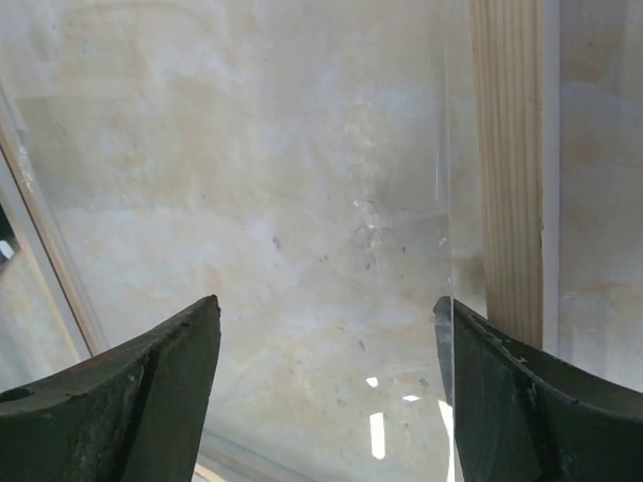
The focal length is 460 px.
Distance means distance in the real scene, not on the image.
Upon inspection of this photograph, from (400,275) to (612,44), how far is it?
3.72 inches

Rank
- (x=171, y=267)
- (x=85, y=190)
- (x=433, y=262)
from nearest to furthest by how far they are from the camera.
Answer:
(x=433, y=262), (x=171, y=267), (x=85, y=190)

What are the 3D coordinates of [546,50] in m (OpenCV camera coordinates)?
(0.052, -0.044, 0.104)

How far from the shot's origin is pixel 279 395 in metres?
0.247

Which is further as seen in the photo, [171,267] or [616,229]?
[171,267]

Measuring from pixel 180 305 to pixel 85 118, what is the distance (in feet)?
0.373

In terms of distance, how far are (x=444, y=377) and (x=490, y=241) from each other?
72 mm

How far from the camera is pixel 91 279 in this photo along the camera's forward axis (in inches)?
12.87

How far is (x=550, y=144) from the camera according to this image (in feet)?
0.369

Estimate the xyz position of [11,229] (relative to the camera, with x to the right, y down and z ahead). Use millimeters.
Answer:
(-226, -9, 342)

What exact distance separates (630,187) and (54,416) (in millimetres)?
130

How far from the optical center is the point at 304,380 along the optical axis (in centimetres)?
22.8

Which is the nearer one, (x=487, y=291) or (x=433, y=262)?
(x=487, y=291)

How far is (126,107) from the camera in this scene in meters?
0.223

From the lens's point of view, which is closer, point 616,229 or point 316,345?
point 616,229

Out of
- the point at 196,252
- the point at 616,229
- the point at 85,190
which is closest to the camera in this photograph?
the point at 616,229

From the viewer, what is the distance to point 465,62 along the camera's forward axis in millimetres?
125

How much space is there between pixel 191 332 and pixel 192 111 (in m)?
0.113

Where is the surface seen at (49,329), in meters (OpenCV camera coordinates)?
(-0.247, 0.080, 0.425)

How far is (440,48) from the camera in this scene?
5.01 inches

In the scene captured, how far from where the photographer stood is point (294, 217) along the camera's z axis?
187 mm

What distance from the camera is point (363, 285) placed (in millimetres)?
180

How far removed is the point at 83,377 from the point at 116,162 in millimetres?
189
